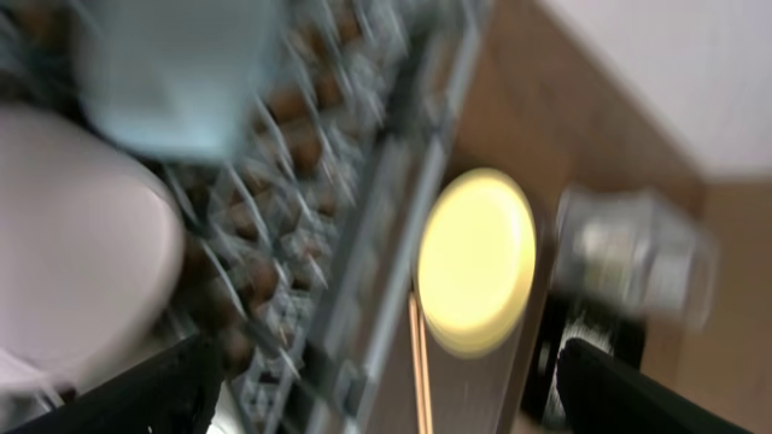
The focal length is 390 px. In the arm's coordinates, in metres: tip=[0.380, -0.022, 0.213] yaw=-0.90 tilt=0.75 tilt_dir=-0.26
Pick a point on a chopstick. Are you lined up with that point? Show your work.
Chopstick: pixel (416, 315)
Where the gripper would land, going straight down: (199, 256)
Offset right in the image ≈ 0.202 m
Offset up in the image ≈ -0.075 m
Image right, in the arm's axes = (cos(yaw), sin(yaw)) = (cos(-0.90), sin(-0.90)) = (0.622, -0.783)
Image up, in the arm's axes = (-sin(yaw), cos(yaw)) = (0.783, 0.622)
Move = offset right * image right + offset up * image up = 0.202 * (0.622, -0.783) + (-0.075) * (0.783, 0.622) = (0.067, -0.205) m
New position = tip + move = (0.380, -0.022) + (0.067, -0.205) = (0.447, -0.227) m
Length of the move = sqrt(0.067^2 + (-0.205)^2) = 0.216 m
Lined up (within 0.02 m)? 0.216 >= 0.02, so no
